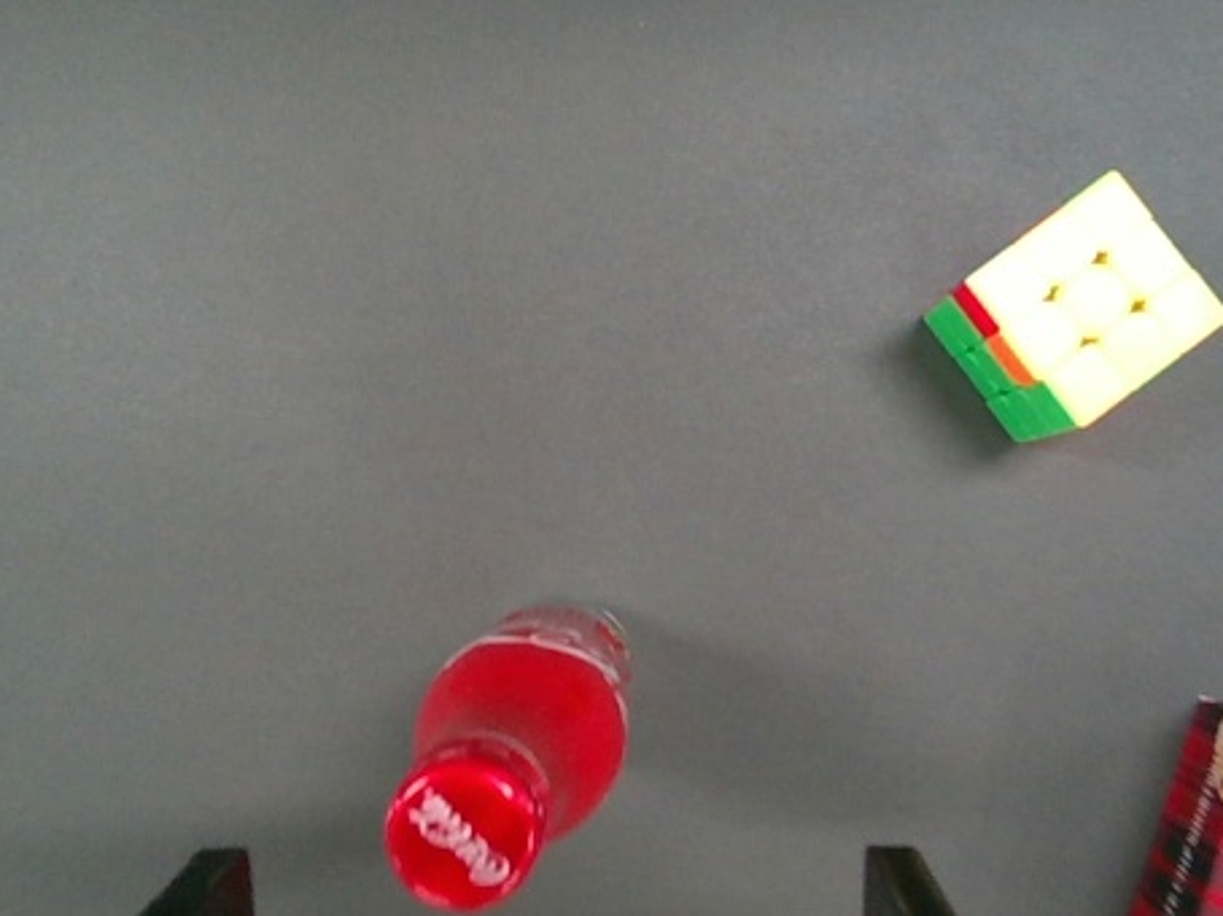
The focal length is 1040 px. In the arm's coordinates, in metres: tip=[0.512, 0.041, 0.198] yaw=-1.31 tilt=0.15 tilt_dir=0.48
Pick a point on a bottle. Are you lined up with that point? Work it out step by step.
Bottle: pixel (521, 726)
Going straight down, the gripper lands at: (578, 772)
Gap right in the picture ≈ -0.012 m
Gap up in the picture ≈ 0.010 m
Picture right, in the arm's axes = (cos(yaw), sin(yaw)) = (cos(-1.31), sin(-1.31)) = (0.258, -0.966)
Picture up, in the arm's axes = (-sin(yaw), cos(yaw)) = (0.966, 0.258)
Move = gap right × picture right + gap up × picture up = -0.012 × (0.258, -0.966) + 0.010 × (0.966, 0.258) = (0.007, 0.014) m
Goal = tip + move = (0.512, 0.041) + (0.007, 0.014) = (0.519, 0.055) m
Distance to move = √(0.007² + 0.014²) = 0.016 m
Lined up (within 0.02 m)? 0.016 < 0.02, so yes
